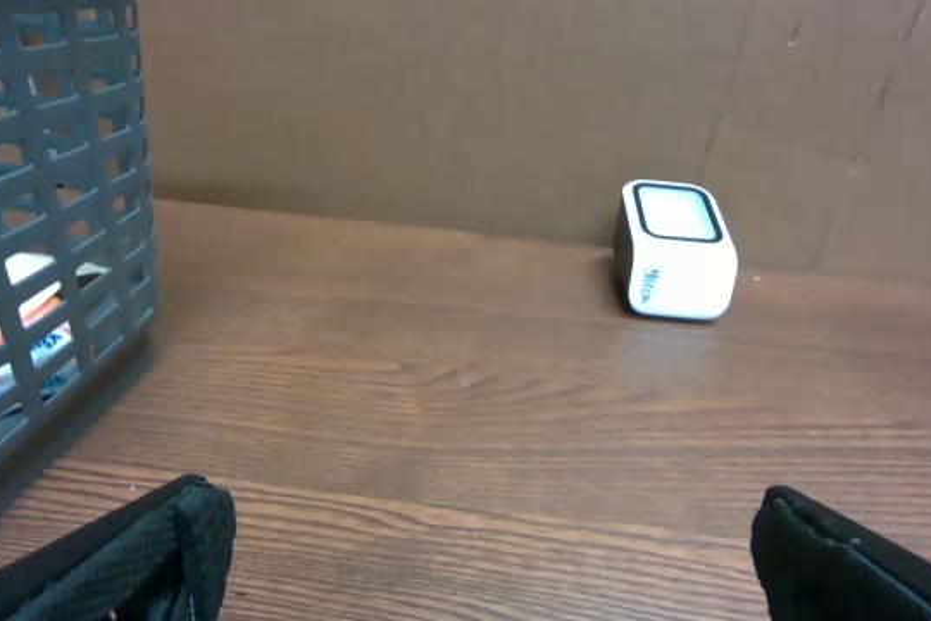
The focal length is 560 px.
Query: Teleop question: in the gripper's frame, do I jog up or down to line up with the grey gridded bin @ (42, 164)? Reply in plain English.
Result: To aim directly at the grey gridded bin @ (42, 164), the end effector must shift, in its own frame, up.
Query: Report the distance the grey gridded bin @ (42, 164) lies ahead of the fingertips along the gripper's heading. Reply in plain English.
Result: Projected onto the approach axis, the distance from the fingertips to the grey gridded bin @ (42, 164) comes to 17.1 cm.
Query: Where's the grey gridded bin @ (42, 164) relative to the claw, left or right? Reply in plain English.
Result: To grasp the grey gridded bin @ (42, 164), the jaws have to slide left.
